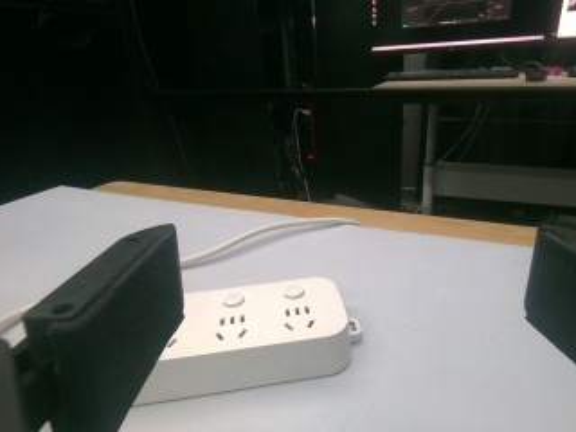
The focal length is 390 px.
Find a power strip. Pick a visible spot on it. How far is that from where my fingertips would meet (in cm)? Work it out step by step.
Where the fingertips would meet: at (339, 246), depth ≈ 11.2 cm
Power strip: at (270, 339), depth ≈ 23.1 cm
Forward = object depth − fingertip depth = 23.1 − 11.2 = 11.9 cm
Right of the fingertips ≈ -3.1 cm
Down from the fingertips ≈ 6.4 cm
Straight-line distance = √(forward² + right² + down²) = √(11.9² + (-3.1)² + 6.4²) = 13.9 cm
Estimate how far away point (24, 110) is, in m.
1.026
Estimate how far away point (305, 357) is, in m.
0.233
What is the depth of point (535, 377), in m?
0.234
